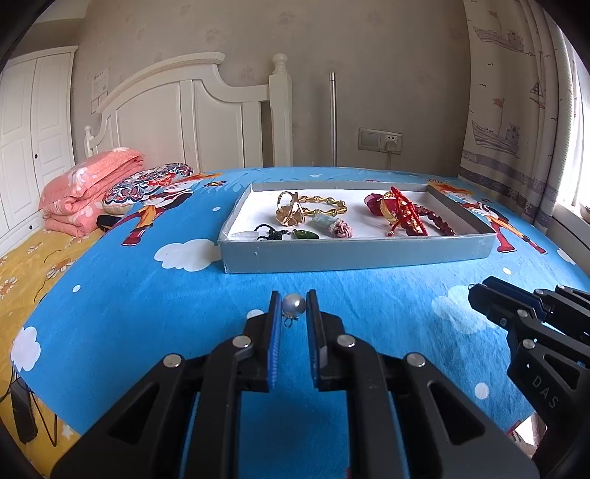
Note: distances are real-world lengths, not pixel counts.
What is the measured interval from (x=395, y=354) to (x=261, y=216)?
220 millimetres

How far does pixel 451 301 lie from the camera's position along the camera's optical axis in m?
0.149

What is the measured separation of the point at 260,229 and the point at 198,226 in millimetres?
87

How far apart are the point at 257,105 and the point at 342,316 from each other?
87.0 centimetres

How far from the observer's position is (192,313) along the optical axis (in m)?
0.151

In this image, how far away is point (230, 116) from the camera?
2.641 ft

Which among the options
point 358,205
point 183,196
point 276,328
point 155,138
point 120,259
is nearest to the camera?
point 276,328

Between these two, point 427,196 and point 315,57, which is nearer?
point 427,196

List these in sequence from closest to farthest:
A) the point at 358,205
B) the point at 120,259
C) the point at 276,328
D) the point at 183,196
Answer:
the point at 276,328 → the point at 120,259 → the point at 358,205 → the point at 183,196

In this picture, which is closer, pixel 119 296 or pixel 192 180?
pixel 119 296

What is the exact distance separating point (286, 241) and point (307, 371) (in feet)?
0.316

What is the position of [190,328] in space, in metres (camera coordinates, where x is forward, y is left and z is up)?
(0.138, 0.072, -0.059)

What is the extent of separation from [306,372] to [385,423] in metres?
0.078

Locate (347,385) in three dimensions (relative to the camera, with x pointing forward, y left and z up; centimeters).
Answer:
(6.6, -1.8, -4.9)

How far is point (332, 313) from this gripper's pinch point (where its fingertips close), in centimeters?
3.7

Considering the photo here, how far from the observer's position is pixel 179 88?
769mm

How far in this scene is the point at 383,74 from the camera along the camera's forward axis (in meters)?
0.644

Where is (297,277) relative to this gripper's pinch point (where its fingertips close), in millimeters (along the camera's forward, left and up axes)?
(56, -3, 6)

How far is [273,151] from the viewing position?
0.833 meters

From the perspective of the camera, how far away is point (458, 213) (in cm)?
25.0

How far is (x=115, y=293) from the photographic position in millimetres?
162

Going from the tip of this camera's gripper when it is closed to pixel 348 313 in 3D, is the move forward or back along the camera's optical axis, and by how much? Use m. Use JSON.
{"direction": "forward", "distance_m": 0.020}

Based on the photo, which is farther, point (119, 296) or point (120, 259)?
point (120, 259)

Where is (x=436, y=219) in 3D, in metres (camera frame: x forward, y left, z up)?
(0.247, -0.179, 0.029)

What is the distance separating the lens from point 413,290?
165 millimetres

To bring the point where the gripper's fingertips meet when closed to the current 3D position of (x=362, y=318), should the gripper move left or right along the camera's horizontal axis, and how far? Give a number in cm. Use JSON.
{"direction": "right", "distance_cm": 4.7}

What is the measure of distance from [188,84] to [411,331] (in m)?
1.131
